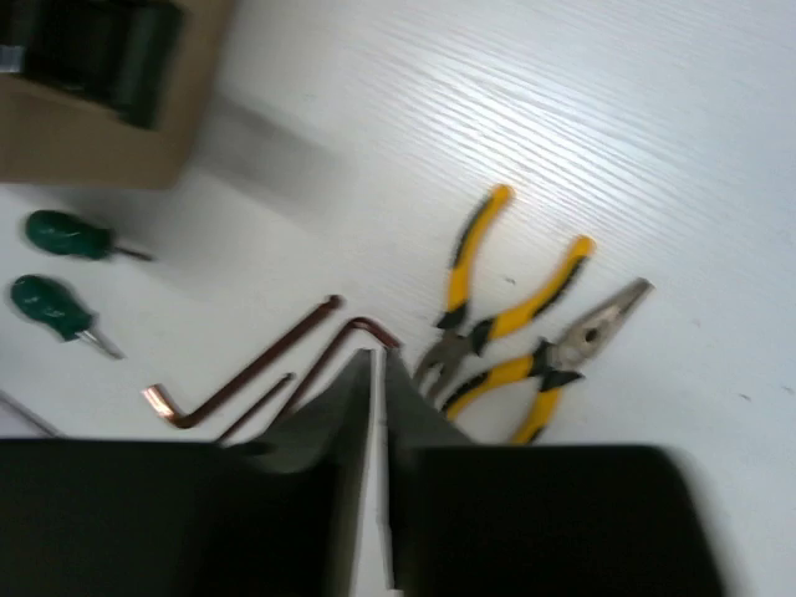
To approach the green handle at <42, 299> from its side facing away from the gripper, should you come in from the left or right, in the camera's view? left
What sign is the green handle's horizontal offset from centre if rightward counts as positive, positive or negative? negative
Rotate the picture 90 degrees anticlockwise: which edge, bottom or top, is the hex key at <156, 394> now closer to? bottom
